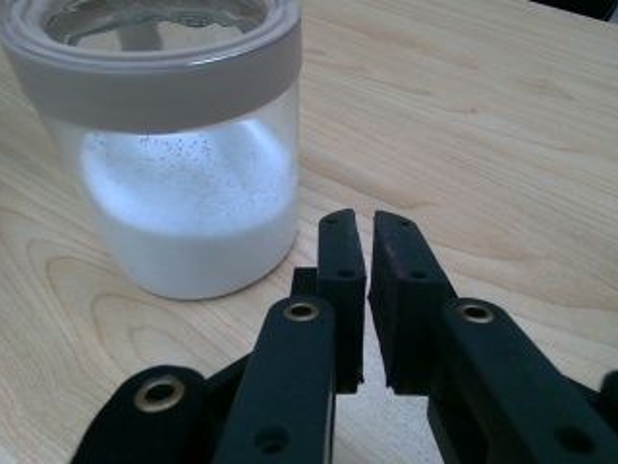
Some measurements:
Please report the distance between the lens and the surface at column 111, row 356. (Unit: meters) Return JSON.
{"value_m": 0.144}

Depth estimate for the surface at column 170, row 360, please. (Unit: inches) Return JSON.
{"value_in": 5.7}

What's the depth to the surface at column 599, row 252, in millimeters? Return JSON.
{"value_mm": 182}

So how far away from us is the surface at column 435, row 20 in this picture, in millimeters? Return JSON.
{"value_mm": 357}

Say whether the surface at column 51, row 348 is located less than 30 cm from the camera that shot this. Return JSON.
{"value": true}

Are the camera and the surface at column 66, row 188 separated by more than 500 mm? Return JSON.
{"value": false}

